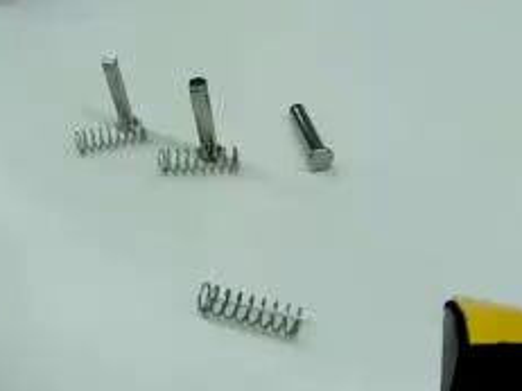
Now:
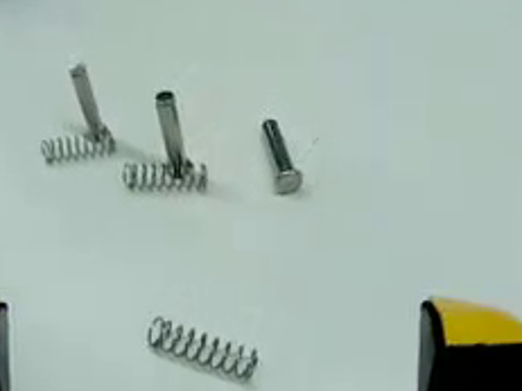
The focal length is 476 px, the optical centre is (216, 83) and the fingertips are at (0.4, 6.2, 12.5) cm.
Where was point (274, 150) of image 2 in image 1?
[304, 131]
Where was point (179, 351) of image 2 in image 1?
[229, 314]
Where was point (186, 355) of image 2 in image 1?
[236, 317]
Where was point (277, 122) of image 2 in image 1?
[303, 106]
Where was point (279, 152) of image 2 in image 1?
[308, 133]
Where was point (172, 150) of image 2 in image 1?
[205, 134]
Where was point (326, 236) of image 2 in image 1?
[357, 212]
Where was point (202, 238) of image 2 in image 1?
[237, 215]
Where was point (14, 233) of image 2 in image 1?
[49, 220]
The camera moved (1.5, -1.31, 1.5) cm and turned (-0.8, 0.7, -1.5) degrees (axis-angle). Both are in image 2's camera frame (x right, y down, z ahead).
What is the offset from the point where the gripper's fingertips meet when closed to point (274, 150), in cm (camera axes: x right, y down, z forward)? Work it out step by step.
Same point in image 1: (304, 131)
Lens distortion: small
Corrected for the turn = (304, 131) rotated by (0.8, -0.7, 1.5) degrees = (297, 126)
Disparity in y = 126 - 150 = -24 px
Pixels from centre = 126 - 83 = 43 px
Depth = (focal length * move down - pixels from centre * move ahead) / disparity = (476 * (-1.31) - 43 * 1.5) / (-24) = (-623.56 - 64.5) / (-24) = -688.06 / (-24) = 28.7 cm
Right of the camera = (x - centre x) * depth / focal length = (274 - 216) * 28.7 / 476 = 3.5 cm
Down from the camera = (y - centre y) * depth / focal length = (150 - 83) * 28.7 / 476 = 4.0 cm
From the fingertips = (right, down, depth) - fingertips = (3.5, 4.0, 28.7) - (0.4, 6.2, 12.5) = (3.1, -2.2, 16.2) cm
Between the fingers? no
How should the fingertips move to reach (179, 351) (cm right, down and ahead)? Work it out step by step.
Same point in image 1: (229, 314)
Lens distortion: too large to triangulate
Estimated depth ~ 19.4 cm
Right of the camera ~ -1.7 cm
Down from the camera ~ 12.3 cm
From the fingertips = (right, down, depth) - fingertips = (-1.7, 12.3, 19.4) - (0.4, 6.2, 12.5) = (-2.1, 6.1, 6.9) cm
Between the fingers? no
